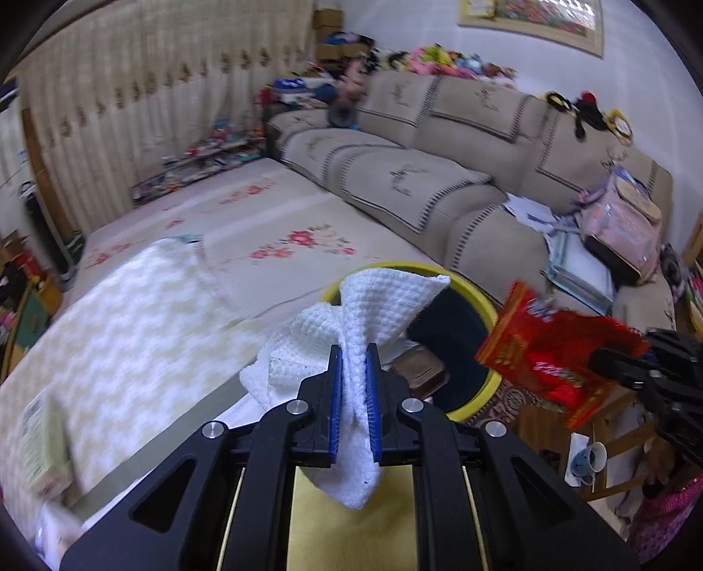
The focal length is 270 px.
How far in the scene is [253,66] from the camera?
5.868 feet

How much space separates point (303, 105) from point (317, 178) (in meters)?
0.793

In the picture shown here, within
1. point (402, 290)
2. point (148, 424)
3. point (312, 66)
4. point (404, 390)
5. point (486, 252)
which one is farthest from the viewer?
point (312, 66)

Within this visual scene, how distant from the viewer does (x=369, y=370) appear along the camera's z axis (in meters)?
0.095

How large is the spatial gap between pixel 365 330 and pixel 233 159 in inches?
95.23

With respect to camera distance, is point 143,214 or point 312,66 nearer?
point 143,214

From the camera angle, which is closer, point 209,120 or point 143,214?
point 143,214

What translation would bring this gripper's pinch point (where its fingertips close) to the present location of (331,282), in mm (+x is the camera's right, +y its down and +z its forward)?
(-66, -61, 897)

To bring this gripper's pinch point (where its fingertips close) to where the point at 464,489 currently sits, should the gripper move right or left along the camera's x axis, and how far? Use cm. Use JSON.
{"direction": "right", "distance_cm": 2.6}

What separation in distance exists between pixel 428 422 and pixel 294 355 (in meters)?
0.081

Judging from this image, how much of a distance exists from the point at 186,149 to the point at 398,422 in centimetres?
282.5

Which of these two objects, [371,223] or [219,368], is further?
[371,223]

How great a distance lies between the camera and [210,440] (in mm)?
57

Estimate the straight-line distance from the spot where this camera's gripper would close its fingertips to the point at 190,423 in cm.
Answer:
15.5

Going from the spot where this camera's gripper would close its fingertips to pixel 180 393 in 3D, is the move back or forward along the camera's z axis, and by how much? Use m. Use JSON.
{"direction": "forward", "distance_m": 0.060}

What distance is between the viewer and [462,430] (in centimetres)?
6.9

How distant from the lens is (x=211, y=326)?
240 mm

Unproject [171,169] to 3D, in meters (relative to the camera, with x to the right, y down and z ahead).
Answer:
(-1.559, -1.055, 1.830)

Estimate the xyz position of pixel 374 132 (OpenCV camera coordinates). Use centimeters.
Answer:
(18.4, -114.3, 173.8)

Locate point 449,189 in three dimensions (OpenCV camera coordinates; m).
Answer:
(0.406, -0.399, 0.985)

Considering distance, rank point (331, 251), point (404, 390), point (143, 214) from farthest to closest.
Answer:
point (143, 214), point (331, 251), point (404, 390)

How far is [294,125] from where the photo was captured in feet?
5.540

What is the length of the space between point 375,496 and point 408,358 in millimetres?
207

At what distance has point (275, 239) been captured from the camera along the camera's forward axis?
123.5 cm

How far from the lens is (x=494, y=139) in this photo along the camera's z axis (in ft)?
3.633

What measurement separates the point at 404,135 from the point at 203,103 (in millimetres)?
1878

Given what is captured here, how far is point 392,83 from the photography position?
1.502 metres
